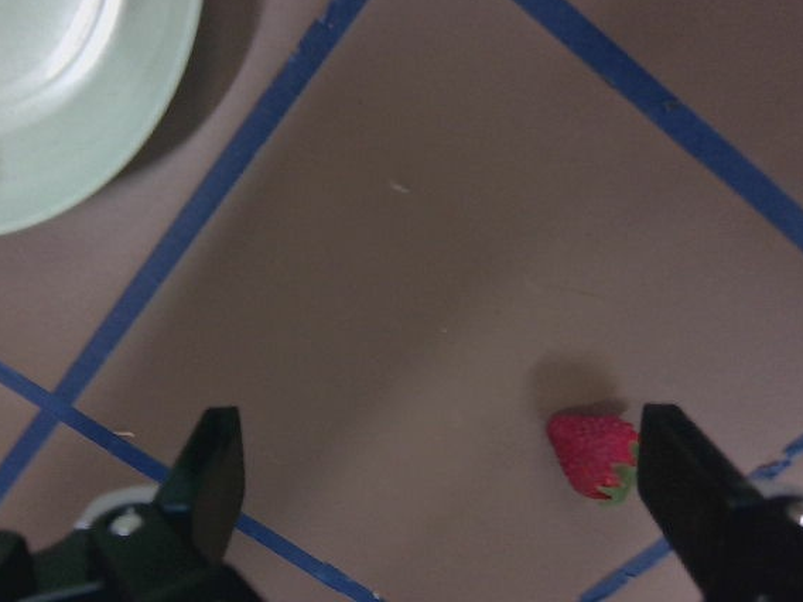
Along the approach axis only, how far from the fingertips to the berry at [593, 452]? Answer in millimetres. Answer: 68 mm
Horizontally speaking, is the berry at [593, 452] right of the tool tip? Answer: yes
